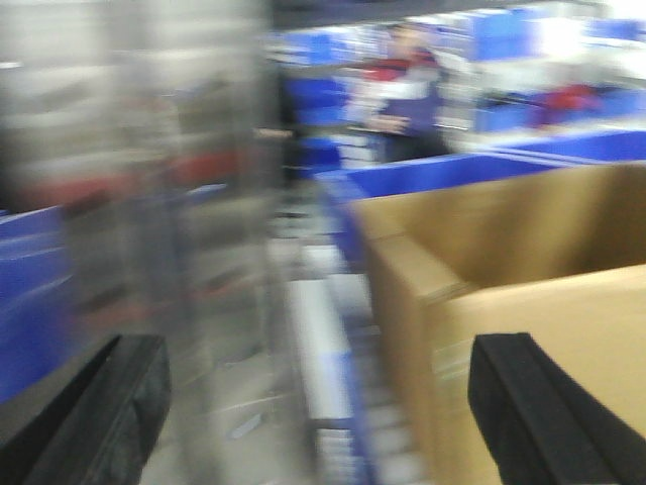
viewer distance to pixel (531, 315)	290 mm
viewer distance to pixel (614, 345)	313 mm
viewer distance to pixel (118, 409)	90 mm
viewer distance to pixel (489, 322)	286 mm
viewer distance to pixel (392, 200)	559 mm
